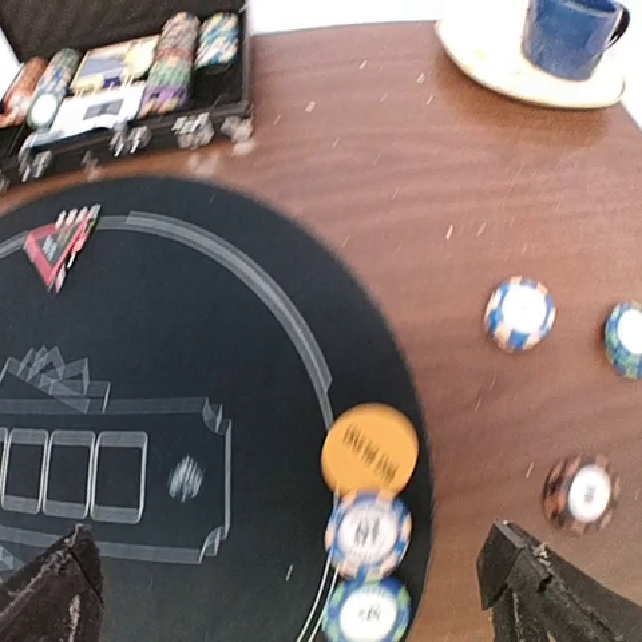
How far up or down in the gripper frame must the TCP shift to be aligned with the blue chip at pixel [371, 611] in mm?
The up/down move of the end effector in its own frame that lines it up with the blue chip at pixel [371, 611] is 116 mm down.
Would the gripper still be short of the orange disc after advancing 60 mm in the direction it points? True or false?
true
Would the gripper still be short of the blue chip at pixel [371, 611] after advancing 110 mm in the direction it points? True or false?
false
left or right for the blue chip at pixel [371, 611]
From the hand's current position, the blue chip at pixel [371, 611] is to the right.
